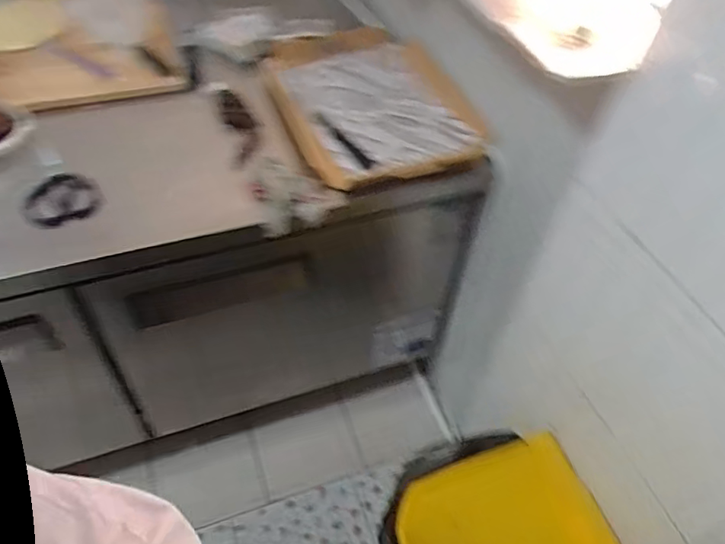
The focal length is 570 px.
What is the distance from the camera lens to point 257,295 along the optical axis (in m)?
1.01

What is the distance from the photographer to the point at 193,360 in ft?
3.62

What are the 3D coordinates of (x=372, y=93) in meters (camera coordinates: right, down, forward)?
(0.019, -0.334, 1.067)

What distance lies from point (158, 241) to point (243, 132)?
271 mm

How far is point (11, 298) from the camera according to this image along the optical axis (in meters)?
0.80

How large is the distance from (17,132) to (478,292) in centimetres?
84.7

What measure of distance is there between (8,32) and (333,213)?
0.78 m

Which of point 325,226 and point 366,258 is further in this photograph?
point 366,258

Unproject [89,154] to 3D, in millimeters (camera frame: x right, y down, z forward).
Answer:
(-434, -187, 906)

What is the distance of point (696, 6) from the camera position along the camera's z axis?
592 millimetres

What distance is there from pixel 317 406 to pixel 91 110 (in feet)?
2.81

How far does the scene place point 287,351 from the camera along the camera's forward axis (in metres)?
1.20

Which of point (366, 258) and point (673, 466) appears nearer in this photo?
point (673, 466)

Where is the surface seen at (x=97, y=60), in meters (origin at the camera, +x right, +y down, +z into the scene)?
(-0.484, -0.385, 1.039)

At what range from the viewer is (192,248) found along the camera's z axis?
2.789 ft

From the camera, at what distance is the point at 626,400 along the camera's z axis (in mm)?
840

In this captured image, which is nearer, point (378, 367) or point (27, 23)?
point (27, 23)

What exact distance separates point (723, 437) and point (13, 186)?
1.04 meters

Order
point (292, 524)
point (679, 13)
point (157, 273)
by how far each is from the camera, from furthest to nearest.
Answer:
point (292, 524)
point (157, 273)
point (679, 13)

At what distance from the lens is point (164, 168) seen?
92.1 centimetres

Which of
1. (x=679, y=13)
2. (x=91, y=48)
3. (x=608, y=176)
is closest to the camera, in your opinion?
(x=679, y=13)

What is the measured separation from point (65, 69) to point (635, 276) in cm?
99.6

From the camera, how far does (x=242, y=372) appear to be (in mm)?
1182
